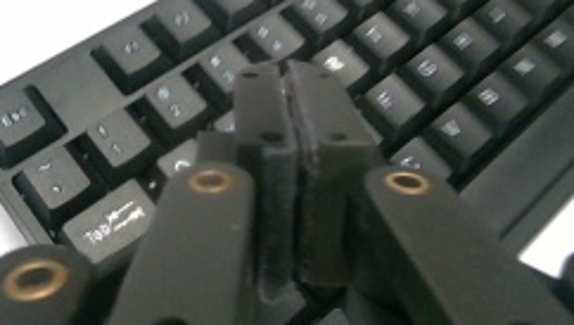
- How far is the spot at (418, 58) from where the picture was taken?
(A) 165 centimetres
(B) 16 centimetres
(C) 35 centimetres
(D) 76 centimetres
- (B)
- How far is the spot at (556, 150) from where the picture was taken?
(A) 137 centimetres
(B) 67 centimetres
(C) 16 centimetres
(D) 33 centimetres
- (C)
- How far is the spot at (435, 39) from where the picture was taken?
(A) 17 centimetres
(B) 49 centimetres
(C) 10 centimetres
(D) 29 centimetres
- (A)
